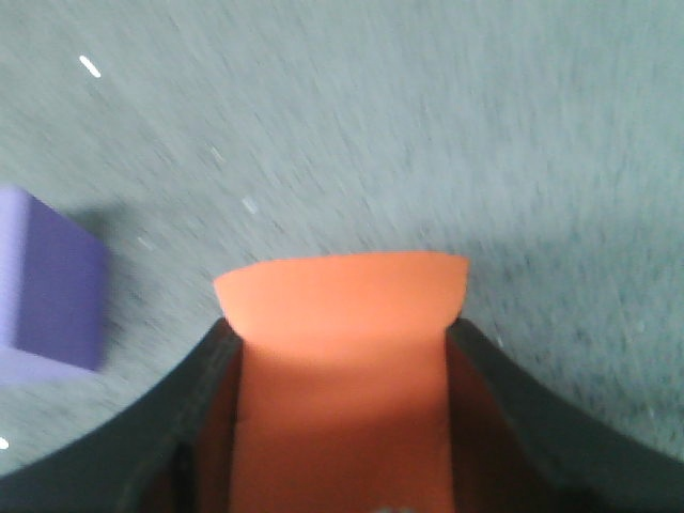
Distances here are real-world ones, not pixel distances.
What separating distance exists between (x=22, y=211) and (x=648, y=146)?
26.3 centimetres

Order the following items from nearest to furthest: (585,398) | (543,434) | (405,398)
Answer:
1. (543,434)
2. (405,398)
3. (585,398)

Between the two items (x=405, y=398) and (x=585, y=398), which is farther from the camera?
(x=585, y=398)

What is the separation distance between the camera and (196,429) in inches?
3.08

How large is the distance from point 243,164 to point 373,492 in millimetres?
193

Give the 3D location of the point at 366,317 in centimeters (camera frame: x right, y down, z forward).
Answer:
(0.5, 1.7, 10.7)

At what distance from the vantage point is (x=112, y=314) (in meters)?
0.237

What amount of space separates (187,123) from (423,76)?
12.6 cm

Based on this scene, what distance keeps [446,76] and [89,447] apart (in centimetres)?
24.4

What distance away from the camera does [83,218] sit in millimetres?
258

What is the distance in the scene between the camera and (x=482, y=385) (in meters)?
0.087

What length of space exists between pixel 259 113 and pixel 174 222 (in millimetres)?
72

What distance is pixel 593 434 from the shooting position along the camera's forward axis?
72 millimetres

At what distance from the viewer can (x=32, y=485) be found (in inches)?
2.44

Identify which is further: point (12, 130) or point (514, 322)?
point (12, 130)

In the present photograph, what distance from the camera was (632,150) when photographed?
24.3 cm

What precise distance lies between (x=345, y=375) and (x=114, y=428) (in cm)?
4.4

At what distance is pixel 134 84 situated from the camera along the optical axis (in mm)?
293

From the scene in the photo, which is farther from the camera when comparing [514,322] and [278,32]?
[278,32]

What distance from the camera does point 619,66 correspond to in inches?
10.23

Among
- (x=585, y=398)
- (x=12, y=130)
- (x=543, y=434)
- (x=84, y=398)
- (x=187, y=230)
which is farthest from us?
(x=12, y=130)

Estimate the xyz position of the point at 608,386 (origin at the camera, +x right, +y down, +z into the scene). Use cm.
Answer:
(10.3, 6.0, 20.6)

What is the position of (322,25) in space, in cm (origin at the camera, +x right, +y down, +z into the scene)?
(-1.2, -11.6, 29.4)
